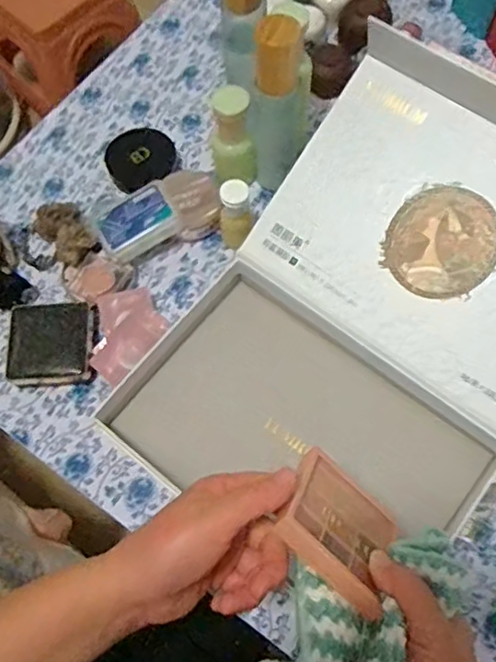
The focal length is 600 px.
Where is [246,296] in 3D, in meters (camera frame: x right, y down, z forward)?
(-0.002, -0.031, 0.553)

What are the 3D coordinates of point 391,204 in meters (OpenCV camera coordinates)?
(0.119, -0.104, 0.500)

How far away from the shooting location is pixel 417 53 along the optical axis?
50.9 centimetres

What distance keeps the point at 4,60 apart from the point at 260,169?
0.953 m

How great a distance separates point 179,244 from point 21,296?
15.9cm

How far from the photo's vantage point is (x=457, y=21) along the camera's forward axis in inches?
28.01

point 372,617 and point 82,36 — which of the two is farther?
point 82,36

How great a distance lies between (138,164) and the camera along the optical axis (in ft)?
2.018

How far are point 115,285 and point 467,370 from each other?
12.45 inches

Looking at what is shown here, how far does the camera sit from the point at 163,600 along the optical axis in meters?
0.308

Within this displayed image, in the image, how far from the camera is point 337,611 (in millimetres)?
309

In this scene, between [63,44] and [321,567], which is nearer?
[321,567]

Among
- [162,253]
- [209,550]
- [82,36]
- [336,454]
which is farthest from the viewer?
[82,36]

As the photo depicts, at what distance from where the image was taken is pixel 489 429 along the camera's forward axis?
0.473m

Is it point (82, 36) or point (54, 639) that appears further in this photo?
point (82, 36)

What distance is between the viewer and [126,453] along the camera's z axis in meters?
0.516

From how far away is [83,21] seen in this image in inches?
45.70

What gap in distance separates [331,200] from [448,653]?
353 millimetres

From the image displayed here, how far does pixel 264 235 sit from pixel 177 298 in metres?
0.108

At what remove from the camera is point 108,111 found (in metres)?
0.665

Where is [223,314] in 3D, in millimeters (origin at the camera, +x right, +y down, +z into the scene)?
(-23, -15, 554)

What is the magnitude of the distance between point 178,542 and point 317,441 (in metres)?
0.257

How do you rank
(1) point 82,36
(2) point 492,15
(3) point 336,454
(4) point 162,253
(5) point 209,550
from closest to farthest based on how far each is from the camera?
(5) point 209,550 < (3) point 336,454 < (4) point 162,253 < (2) point 492,15 < (1) point 82,36
